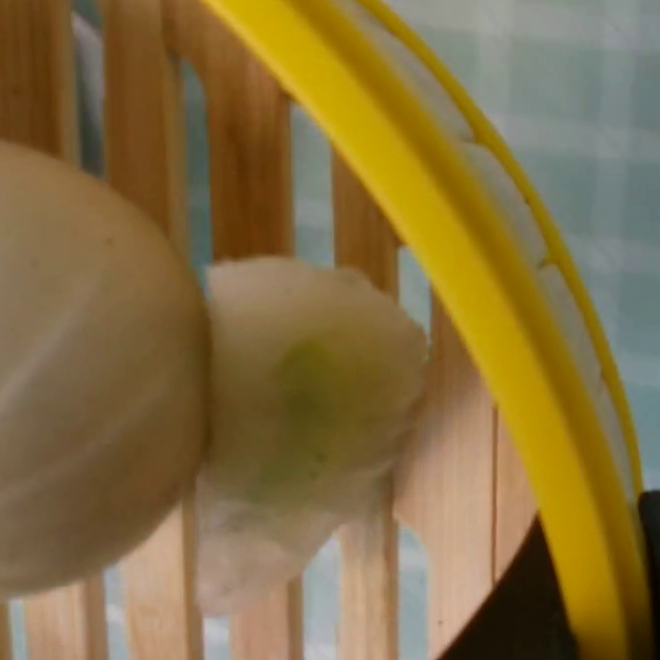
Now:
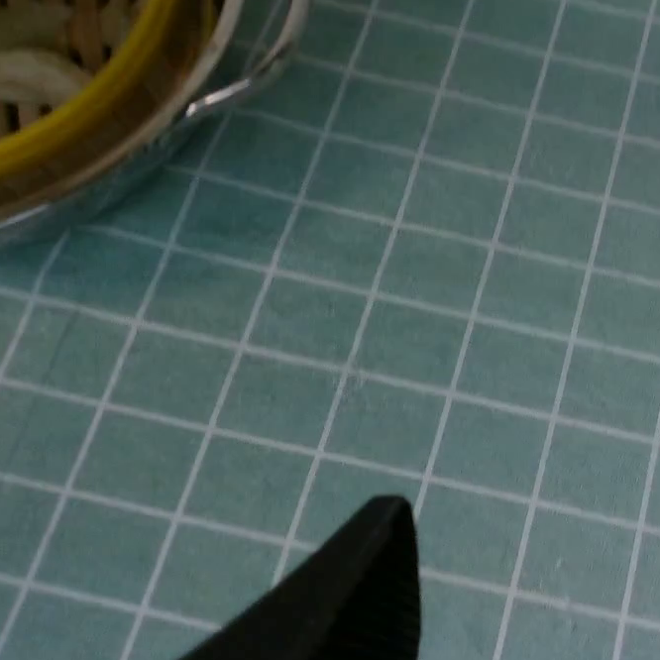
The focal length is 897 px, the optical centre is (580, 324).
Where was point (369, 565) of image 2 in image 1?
on the gripper
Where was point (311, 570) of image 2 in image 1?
on the gripper
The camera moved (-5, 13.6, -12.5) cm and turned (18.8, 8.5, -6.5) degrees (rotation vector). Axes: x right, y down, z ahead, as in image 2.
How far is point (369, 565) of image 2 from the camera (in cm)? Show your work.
Match in image 1: it moves with the camera, so can't triangulate
Depth by eye ~ 9.6 cm
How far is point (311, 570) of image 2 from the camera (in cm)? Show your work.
Match in image 1: it moves with the camera, so can't triangulate
Depth by eye ~ 9.5 cm
